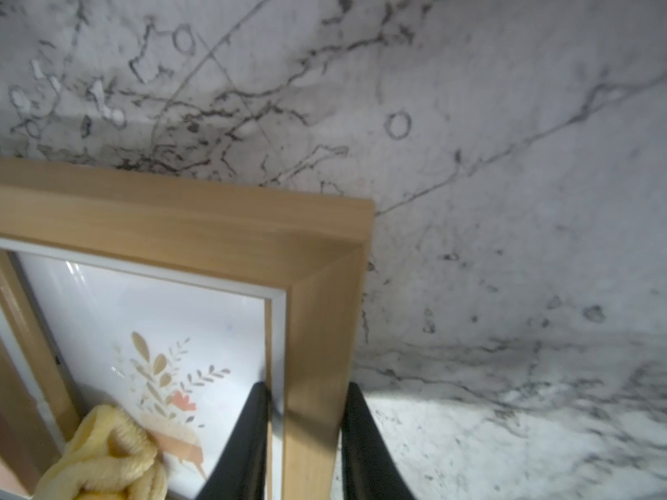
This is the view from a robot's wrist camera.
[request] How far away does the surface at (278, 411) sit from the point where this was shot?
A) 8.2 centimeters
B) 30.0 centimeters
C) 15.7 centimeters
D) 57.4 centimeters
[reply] A
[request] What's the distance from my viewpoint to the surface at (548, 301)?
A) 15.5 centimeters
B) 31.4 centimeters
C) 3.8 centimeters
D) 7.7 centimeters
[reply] D
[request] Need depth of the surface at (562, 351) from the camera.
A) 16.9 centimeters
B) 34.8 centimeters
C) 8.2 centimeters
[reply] C
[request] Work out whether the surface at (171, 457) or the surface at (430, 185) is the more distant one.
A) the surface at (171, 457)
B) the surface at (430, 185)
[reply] A
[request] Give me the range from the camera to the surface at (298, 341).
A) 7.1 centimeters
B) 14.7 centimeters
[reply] A
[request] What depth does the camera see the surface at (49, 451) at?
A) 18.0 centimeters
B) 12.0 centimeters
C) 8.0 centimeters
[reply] B
